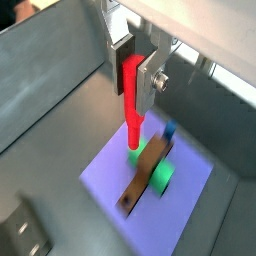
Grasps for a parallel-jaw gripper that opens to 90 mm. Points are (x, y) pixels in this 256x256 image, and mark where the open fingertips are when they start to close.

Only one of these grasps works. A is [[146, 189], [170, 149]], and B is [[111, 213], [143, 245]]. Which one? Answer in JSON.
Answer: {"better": "A", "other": "misses"}

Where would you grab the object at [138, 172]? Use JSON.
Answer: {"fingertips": [[137, 155], [171, 186]]}

